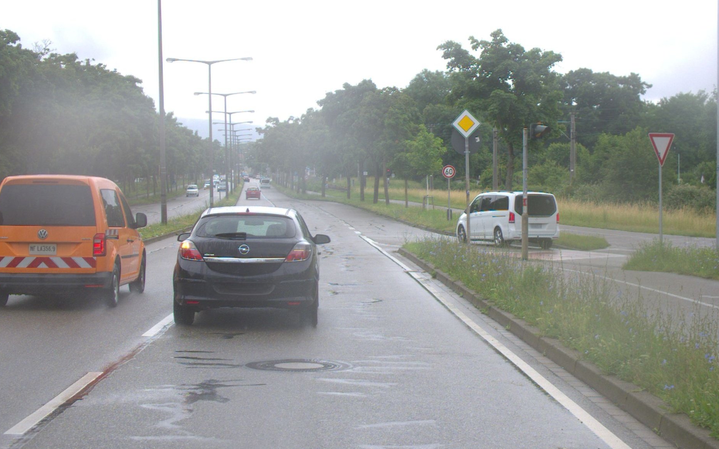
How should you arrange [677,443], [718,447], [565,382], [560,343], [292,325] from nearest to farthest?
[718,447] < [677,443] < [565,382] < [560,343] < [292,325]

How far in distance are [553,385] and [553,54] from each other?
43189 mm

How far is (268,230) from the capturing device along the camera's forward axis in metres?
14.5

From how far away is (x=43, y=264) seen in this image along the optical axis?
1646 cm

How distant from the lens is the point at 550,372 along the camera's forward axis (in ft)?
39.0

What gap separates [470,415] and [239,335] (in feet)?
17.7

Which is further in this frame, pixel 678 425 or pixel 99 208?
pixel 99 208

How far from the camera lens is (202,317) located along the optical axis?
1448 centimetres

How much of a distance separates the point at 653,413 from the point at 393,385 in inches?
98.0

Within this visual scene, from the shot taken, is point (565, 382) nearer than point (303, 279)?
Yes

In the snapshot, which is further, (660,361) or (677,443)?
(660,361)

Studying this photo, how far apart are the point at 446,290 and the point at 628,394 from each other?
1256 cm

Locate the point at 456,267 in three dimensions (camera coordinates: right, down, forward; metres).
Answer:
(1.91, 0.84, 26.05)

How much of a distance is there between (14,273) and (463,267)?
988cm

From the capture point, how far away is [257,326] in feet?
47.8

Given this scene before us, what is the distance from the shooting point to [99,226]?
1666 centimetres

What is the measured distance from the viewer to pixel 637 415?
31.3ft

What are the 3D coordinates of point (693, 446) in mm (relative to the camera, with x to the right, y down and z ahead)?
(2042, 1349, 8100)

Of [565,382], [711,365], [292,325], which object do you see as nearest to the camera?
[711,365]

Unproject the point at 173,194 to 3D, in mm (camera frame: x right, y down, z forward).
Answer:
(-7530, -1197, 53647)

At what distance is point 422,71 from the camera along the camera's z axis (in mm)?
25471

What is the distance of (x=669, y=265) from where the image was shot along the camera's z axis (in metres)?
25.6

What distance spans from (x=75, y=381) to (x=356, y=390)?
7.77 ft
